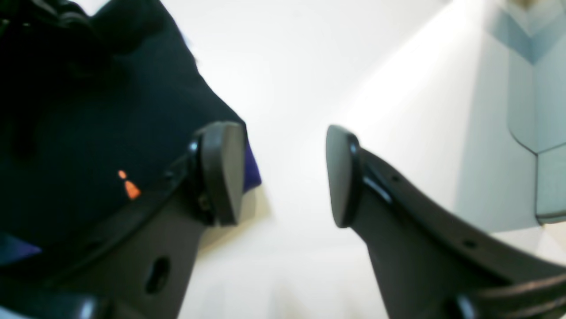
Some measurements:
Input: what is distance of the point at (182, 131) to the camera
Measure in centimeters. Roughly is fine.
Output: 20 centimeters.
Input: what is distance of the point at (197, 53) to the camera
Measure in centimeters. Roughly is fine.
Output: 25 centimeters.
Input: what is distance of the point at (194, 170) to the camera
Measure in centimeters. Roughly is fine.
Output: 8 centimeters.
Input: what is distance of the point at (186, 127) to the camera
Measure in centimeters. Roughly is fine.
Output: 20 centimeters.
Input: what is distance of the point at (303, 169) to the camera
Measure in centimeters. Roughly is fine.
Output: 24 centimeters.
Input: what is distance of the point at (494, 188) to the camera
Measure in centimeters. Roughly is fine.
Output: 31 centimeters.
